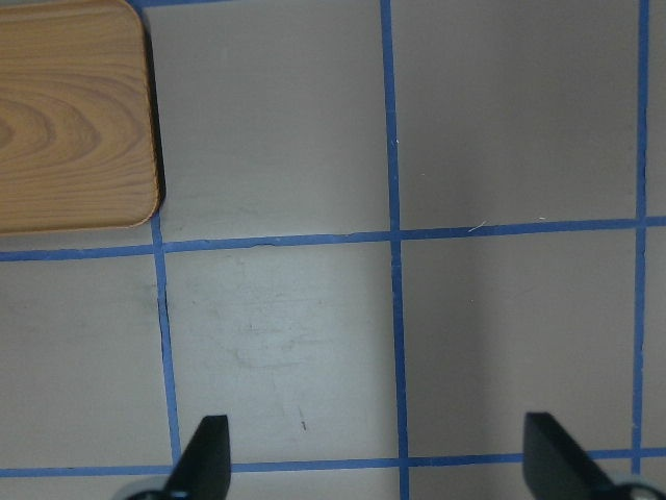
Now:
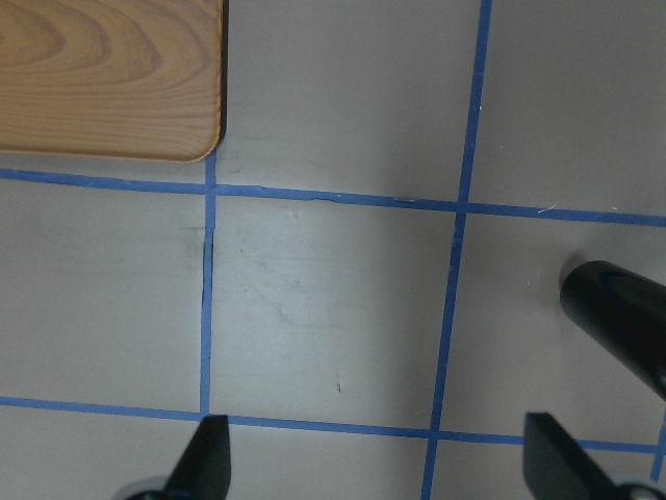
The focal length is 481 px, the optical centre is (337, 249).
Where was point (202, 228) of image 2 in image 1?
[154, 285]
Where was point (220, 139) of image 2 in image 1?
[160, 200]
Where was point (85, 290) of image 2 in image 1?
[53, 357]
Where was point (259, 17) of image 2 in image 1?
[184, 87]
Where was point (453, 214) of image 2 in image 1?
[388, 242]
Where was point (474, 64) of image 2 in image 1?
[384, 102]
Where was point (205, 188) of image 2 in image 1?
[153, 247]
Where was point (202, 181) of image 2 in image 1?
[150, 242]
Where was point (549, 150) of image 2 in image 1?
[469, 172]
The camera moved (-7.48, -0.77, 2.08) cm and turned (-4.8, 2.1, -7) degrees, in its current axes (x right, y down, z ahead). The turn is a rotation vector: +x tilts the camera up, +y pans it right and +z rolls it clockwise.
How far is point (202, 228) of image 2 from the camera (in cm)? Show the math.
Match in image 1: (154, 285)
Lens distortion: small
Corrected for the turn = (154, 285) rotated by (4.8, -2.1, 7) degrees = (133, 221)
Shift in x = 133 − 202 = -69 px
Pixels from centre = 133 − 337 = -204 px
Depth = (focal length × move right − pixels from centre × move ahead) ÷ shift = (481 × (-7.48) − (-204) × 2.08) ÷ (-69) = (-3597.88 − (-424.32)) ÷ (-69) = -3173.56 ÷ (-69) = 46.0 cm
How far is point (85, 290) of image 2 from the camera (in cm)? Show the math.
Match in image 1: (53, 357)
Lens distortion: small
Corrected for the turn = (53, 357) rotated by (4.8, -2.1, 7) degrees = (24, 281)
Shift in x = 24 − 85 = -61 px
Pixels from centre = 24 − 337 = -313 px
Depth = (focal length × move right − pixels from centre × move ahead) ÷ shift = (481 × (-7.48) − (-313) × 2.08) ÷ (-61) = (-3597.88 − (-651.04)) ÷ (-61) = -2946.84 ÷ (-61) = 48.3 cm
